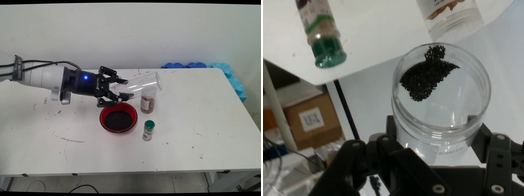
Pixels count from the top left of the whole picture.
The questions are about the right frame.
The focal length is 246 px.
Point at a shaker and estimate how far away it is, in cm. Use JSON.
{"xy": [322, 32], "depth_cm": 27.1}
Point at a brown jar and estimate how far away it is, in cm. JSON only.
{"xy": [451, 14], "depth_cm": 27.5}
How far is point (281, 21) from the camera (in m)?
0.35
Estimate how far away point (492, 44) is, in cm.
98.9
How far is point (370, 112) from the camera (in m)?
1.06
